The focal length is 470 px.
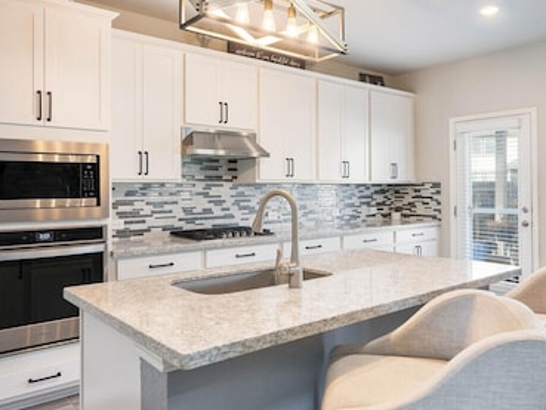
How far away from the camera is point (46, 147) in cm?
264

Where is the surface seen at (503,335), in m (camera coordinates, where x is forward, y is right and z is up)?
(1.09, 0.53, -0.29)

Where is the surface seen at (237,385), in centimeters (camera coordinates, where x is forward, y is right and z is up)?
(139, -10, -52)

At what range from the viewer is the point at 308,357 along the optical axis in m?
1.61

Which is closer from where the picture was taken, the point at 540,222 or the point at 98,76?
the point at 98,76

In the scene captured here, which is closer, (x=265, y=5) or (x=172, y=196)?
(x=265, y=5)

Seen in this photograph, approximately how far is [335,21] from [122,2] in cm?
160

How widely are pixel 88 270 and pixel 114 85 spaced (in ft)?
4.07

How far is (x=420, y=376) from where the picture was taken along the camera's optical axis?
1.41m

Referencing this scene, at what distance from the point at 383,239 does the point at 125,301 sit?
3527 millimetres

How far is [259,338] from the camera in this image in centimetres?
115

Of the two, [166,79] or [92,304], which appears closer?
[92,304]

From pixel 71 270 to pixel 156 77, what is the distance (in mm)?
1465

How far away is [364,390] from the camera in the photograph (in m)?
1.32

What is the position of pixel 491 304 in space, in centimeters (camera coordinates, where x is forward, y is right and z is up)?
(144, 66, -30)

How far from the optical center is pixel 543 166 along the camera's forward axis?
14.3 feet

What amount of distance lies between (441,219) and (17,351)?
424 centimetres

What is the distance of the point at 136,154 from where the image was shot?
325 centimetres

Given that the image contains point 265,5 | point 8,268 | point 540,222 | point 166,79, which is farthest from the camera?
point 540,222

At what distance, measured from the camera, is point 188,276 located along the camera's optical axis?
75.8 inches

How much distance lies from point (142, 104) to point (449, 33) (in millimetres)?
2699

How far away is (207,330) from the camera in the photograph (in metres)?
1.19

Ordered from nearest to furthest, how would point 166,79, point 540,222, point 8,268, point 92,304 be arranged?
1. point 92,304
2. point 8,268
3. point 166,79
4. point 540,222
